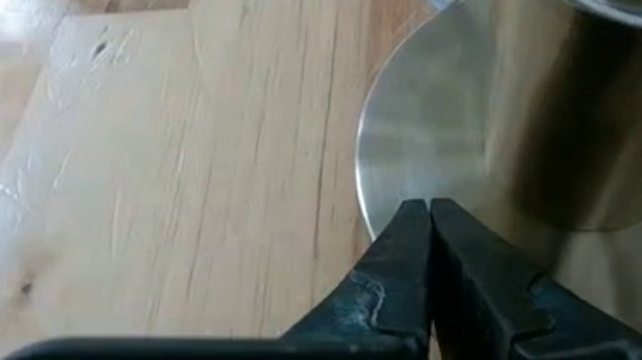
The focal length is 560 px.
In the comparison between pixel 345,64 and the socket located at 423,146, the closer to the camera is the socket located at 423,146.
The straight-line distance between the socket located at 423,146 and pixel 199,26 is 8.4 cm.
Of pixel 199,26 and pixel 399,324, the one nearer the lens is pixel 399,324.
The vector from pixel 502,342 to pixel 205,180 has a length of 10.3 cm.
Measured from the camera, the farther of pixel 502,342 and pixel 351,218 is pixel 351,218.
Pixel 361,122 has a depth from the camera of 14.5 cm.
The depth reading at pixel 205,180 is 15.0 cm.
